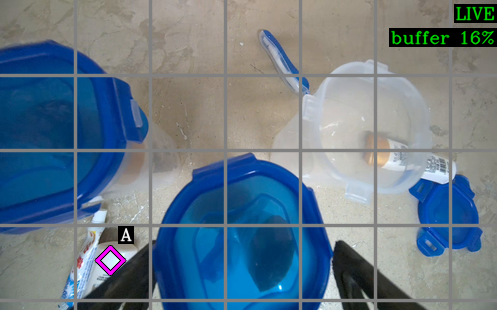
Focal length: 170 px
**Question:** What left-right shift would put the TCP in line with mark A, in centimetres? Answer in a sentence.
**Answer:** Lining my fingers up with mark A takes a sideways move of 14.6 cm left.

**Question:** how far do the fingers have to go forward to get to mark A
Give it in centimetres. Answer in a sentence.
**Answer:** The along-axis distance from the fingertips to mark A works out to 5.6 cm.

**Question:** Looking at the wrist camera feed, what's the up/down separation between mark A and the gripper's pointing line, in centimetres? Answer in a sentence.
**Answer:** The end-effector-frame vertical offset from the gripper line to mark A comes out to 9.1 cm down.

